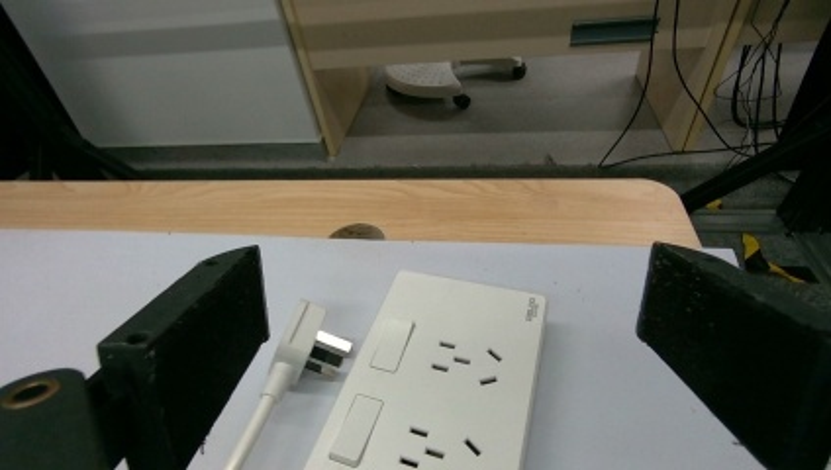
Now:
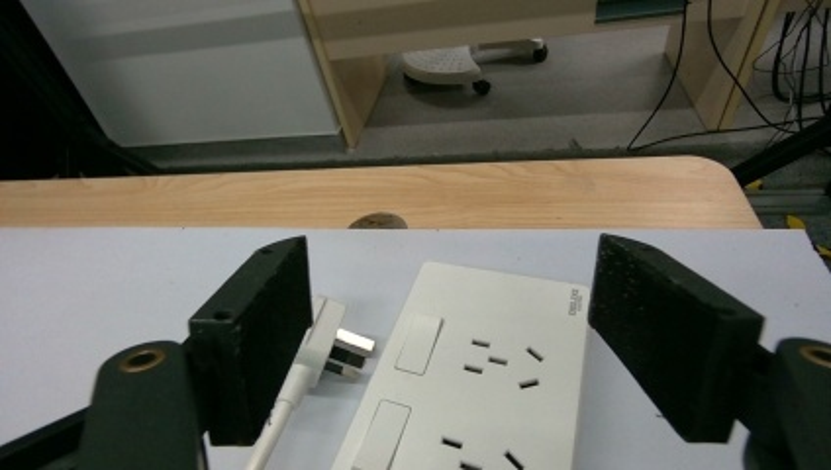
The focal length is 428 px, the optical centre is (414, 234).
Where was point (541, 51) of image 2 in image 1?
[520, 69]
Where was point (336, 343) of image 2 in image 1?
[316, 344]
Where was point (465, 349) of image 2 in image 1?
[433, 350]
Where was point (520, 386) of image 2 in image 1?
[480, 383]
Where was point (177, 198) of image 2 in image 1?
[161, 204]
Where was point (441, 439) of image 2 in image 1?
[410, 429]
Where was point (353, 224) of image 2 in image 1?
[334, 234]
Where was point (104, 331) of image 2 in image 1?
[91, 332]
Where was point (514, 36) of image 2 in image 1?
[494, 54]
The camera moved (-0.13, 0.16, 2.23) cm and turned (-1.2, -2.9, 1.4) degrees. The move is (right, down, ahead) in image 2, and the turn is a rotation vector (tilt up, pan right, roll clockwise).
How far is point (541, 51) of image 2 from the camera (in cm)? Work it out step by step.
Match in image 1: (520, 69)
Lens distortion: small
Corrected for the turn = (520, 69) rotated by (1.2, 2.9, -1.4) degrees = (540, 53)
Disparity in y = 53 - 51 = 2 px, too small to triangulate
Depth by eye ≈ 181.6 cm
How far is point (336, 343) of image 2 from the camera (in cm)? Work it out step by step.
Match in image 1: (316, 344)
Lens distortion: small
Corrected for the turn = (316, 344) rotated by (1.2, 2.9, -1.4) degrees = (342, 336)
Disparity in y = 336 - 343 = -7 px, too small to triangulate
Depth by eye ≈ 20.6 cm
